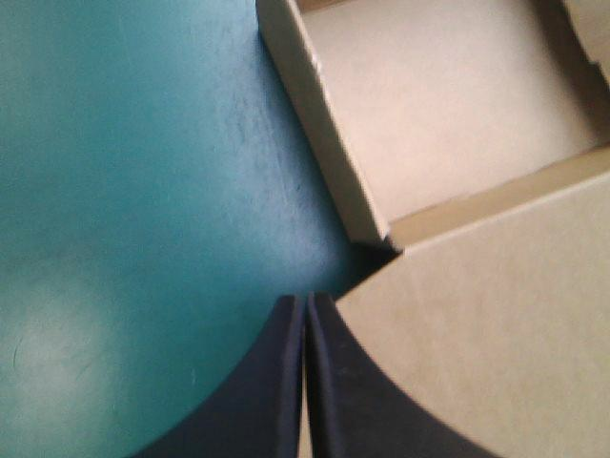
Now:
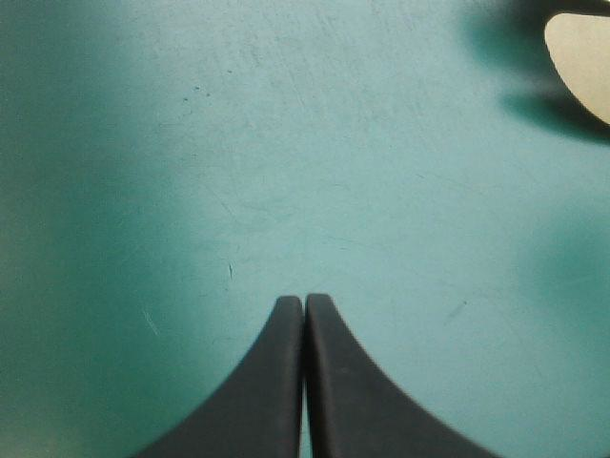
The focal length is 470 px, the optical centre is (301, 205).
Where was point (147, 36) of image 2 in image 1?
[124, 96]
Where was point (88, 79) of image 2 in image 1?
[60, 152]
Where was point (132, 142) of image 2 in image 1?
[106, 235]
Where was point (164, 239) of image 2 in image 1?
[134, 346]
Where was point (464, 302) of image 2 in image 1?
hidden
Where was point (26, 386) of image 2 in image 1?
out of view
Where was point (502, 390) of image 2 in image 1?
out of view
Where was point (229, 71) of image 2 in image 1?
[211, 148]
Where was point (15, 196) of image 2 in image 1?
out of view
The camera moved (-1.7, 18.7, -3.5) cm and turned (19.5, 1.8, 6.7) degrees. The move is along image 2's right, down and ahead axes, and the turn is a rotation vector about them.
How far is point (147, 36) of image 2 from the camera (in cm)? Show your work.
Match in image 1: (124, 96)
Lens distortion: small
With the camera's turn undone = (124, 96) rotated by (-19.5, -1.8, -6.7) degrees = (107, 280)
Disparity in y = 280 − 36 = 244 px
Pixels from centre = 280 − 205 = 75 px
Depth = (focal length × move down − pixels from centre × move ahead) ÷ disparity = (470 × 18.7 − 75 × (-3.5)) ÷ 244 = (8789 − (-262.5)) ÷ 244 = 9051.5 ÷ 244 = 37.1 cm
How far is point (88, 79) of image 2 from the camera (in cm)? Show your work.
Match in image 1: (60, 152)
Lens distortion: small
With the camera's turn undone = (60, 152) rotated by (-19.5, -1.8, -6.7) degrees = (38, 346)
Disparity in y = 346 − 79 = 267 px
Pixels from centre = 346 − 205 = 141 px
Depth = (focal length × move down − pixels from centre × move ahead) ÷ disparity = (470 × 18.7 − 141 × (-3.5)) ÷ 267 = (8789 − (-493.5)) ÷ 267 = 9282.5 ÷ 267 = 34.8 cm
